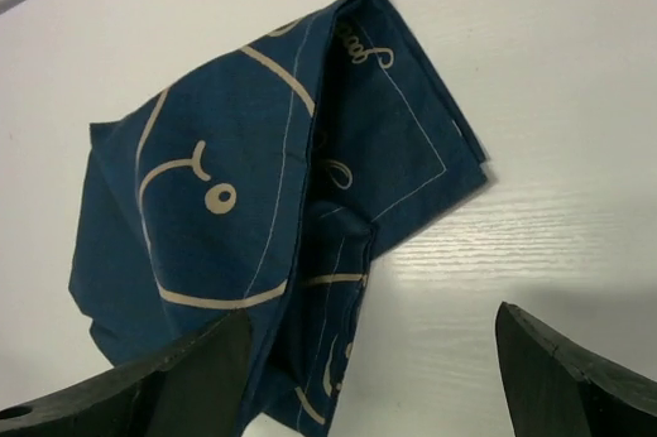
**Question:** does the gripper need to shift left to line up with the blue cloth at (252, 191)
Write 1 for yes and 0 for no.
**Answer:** 1

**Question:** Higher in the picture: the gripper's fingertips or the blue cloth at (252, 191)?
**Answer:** the blue cloth at (252, 191)

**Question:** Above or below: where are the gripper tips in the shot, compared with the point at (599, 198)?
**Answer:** below

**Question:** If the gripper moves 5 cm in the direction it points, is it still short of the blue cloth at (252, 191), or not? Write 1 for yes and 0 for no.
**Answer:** 1

